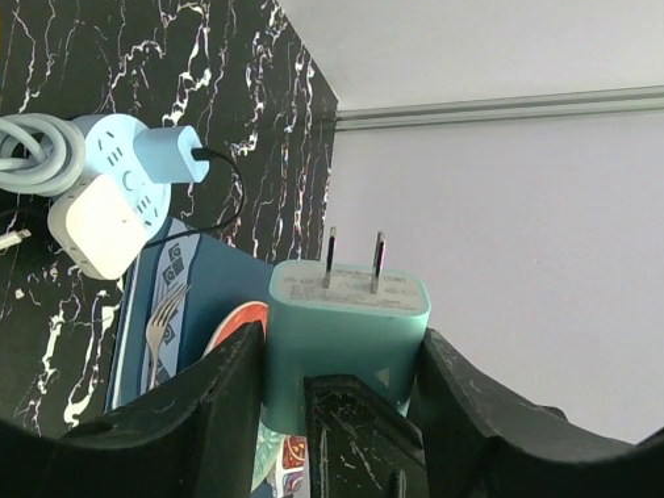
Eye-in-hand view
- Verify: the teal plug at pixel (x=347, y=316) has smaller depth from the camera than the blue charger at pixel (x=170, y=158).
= yes
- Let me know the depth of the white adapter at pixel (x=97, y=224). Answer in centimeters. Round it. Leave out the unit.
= 35
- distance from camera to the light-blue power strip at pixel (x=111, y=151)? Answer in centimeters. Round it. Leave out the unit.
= 38
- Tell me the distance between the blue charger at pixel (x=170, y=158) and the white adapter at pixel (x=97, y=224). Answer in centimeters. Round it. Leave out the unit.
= 8
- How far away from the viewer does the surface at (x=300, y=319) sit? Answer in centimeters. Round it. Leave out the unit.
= 12
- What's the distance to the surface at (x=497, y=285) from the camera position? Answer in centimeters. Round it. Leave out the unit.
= 78
